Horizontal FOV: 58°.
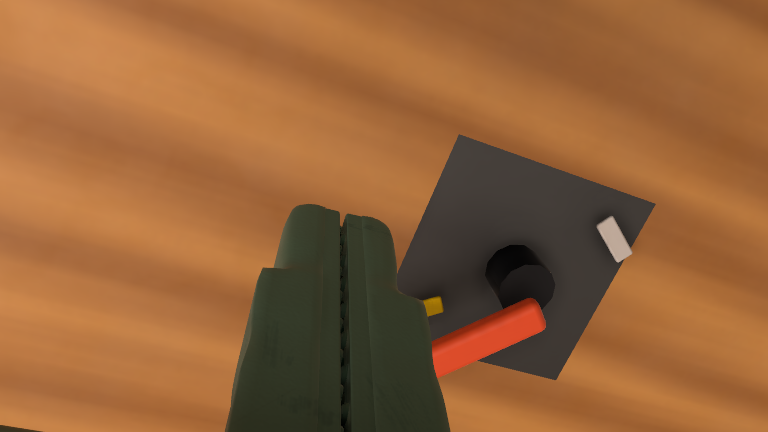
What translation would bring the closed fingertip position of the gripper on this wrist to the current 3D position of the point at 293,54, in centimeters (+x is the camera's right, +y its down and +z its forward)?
(-2.0, -6.4, 9.1)

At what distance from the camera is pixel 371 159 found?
0.264m

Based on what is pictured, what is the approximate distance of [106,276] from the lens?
0.266 meters

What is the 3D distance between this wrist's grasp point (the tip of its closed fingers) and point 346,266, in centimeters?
2.4

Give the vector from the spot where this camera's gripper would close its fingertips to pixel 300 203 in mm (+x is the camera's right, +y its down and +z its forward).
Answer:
(-21, -12, 115)

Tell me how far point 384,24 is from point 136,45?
0.279 ft

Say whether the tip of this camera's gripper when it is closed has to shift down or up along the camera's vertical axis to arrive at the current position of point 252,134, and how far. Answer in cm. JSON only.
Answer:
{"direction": "up", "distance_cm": 3.7}

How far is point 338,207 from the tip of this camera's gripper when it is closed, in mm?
118

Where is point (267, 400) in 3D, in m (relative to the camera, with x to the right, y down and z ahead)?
(-0.015, 0.024, 0.089)

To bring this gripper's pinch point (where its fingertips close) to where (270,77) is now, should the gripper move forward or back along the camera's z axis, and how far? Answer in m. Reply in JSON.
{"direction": "forward", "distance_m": 0.093}

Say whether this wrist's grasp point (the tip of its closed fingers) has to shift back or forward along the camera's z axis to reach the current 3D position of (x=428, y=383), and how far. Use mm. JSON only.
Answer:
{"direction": "back", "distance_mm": 50}

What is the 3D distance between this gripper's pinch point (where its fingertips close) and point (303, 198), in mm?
116

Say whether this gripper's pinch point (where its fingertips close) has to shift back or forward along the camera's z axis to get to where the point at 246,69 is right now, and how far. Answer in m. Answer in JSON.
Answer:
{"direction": "forward", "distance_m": 0.091}

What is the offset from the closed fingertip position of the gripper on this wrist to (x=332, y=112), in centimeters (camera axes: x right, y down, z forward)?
(-0.7, -4.5, 10.2)

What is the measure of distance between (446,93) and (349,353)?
0.556 ft

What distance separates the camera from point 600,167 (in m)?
0.281

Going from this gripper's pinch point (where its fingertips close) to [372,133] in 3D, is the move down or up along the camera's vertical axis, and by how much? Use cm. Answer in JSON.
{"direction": "up", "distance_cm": 3.8}

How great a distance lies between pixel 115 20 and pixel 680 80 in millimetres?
210

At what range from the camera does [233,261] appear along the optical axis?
0.892ft

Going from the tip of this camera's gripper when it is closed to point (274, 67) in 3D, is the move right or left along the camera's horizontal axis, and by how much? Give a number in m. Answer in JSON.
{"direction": "left", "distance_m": 0.027}
